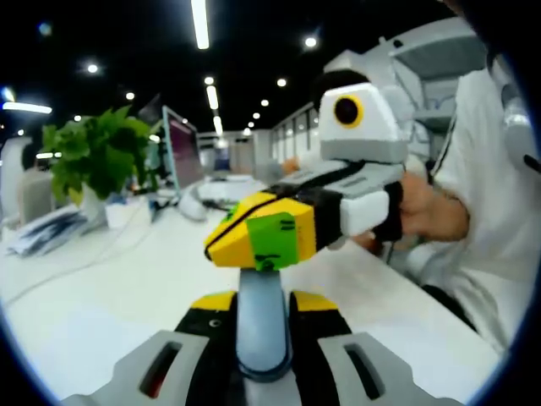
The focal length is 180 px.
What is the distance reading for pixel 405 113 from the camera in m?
0.10

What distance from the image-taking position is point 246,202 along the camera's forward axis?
0.375 ft

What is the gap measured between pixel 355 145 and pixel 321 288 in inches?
4.81

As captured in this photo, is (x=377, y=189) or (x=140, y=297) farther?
(x=140, y=297)

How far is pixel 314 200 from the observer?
0.269ft

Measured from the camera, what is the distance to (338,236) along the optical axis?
0.283 feet

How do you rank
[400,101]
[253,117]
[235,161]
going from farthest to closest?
[235,161], [253,117], [400,101]

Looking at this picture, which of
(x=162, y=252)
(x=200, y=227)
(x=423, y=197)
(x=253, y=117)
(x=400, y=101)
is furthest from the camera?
(x=253, y=117)

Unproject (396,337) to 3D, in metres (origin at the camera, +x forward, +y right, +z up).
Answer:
(0.073, 0.083, -0.084)

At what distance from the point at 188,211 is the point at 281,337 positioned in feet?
0.99

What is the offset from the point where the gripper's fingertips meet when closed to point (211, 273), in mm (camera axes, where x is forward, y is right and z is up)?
(38, -54, -11)

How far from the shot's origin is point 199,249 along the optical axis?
0.687 ft

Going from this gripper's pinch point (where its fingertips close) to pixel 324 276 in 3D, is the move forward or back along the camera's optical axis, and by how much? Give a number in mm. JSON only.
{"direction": "forward", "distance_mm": 32}

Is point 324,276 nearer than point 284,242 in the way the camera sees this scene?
No

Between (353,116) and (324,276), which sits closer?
(353,116)

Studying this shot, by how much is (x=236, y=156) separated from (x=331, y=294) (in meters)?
6.53

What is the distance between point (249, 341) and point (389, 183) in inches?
4.63

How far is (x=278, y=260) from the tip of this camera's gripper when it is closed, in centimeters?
5.8

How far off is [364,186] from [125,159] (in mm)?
385

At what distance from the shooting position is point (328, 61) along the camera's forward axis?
2.42 meters

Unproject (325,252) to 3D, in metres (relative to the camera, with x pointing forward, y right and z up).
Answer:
(0.202, 0.065, -0.050)

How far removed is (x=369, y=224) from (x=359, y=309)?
72 mm

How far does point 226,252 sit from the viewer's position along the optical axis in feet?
0.23

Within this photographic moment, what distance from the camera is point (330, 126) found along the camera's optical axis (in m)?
0.14

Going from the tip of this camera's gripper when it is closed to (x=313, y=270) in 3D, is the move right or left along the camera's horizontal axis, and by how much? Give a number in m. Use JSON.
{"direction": "right", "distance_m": 0.045}

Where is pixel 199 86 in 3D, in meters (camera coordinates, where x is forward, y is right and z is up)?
(3.266, -1.639, 2.889)

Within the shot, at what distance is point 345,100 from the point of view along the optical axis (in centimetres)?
11.7
